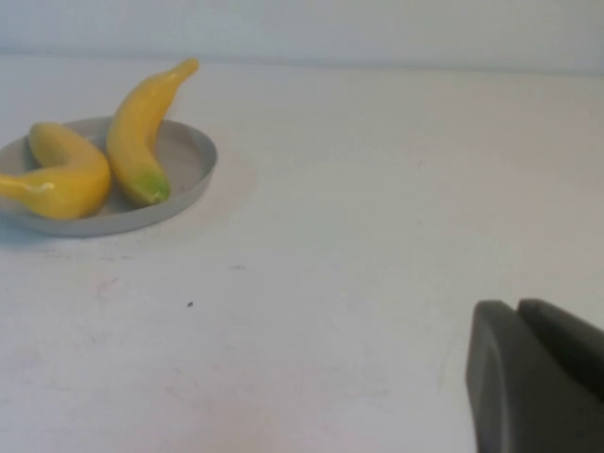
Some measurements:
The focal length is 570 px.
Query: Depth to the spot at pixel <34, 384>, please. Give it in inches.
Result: 11.7 in, roughly.
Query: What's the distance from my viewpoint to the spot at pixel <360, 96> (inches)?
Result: Maybe 26.0 in.
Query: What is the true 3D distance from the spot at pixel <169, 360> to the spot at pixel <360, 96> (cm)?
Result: About 43.8 cm.
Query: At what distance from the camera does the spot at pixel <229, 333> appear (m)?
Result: About 0.335 m.
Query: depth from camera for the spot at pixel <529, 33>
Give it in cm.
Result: Looks like 74.7 cm.
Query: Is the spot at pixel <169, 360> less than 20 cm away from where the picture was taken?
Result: No.
